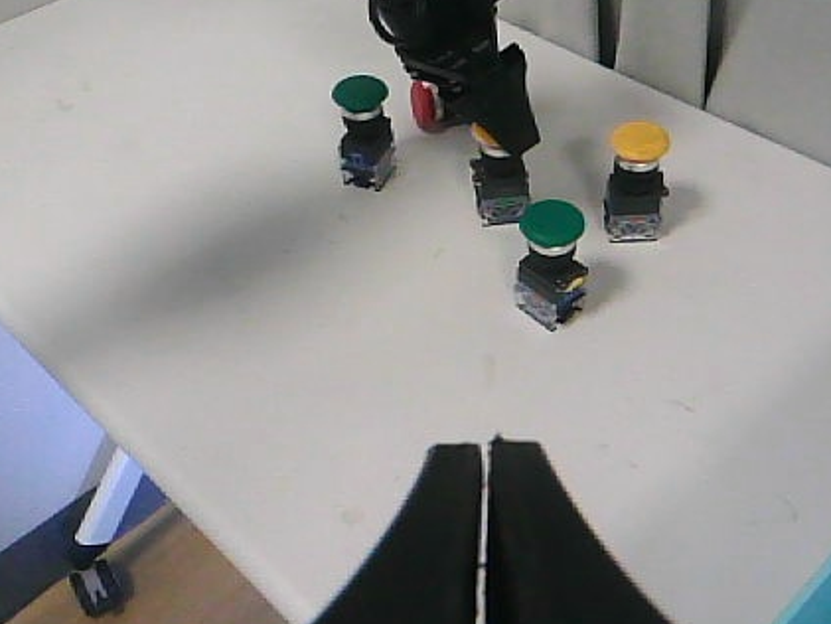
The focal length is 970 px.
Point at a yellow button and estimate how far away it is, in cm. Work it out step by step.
Pixel: (638, 143)
Edges: (610, 142), (668, 142)
Size in pixels = 668 − 610 = 58 px
Real size ≈ 3.6 cm
Depth = focal length × real size ÷ size in pixels = 970 × 3.6 ÷ 58 = 60.2 cm
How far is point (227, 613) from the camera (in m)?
1.252
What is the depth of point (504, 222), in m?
0.678
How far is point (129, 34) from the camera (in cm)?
86.6
